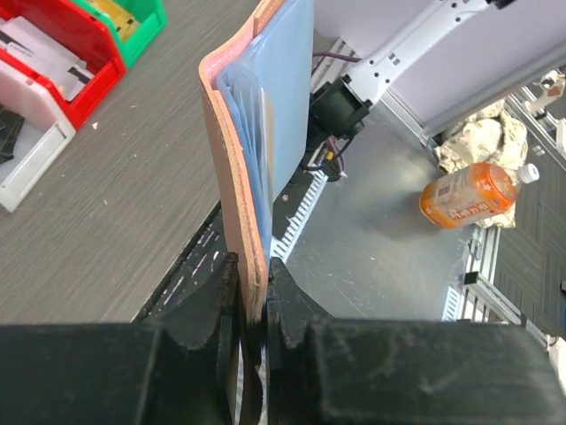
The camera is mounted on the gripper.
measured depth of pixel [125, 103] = 51.6 cm.
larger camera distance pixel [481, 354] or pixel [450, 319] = Pixel [450, 319].
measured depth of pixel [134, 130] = 51.2 cm.
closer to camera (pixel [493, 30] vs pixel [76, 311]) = Pixel [76, 311].
